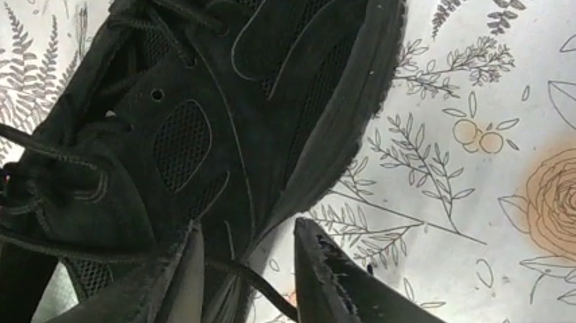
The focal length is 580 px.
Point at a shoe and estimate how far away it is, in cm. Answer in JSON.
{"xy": [203, 125], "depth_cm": 19.9}
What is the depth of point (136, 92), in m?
0.194
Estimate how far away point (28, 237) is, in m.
0.188
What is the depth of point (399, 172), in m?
0.238
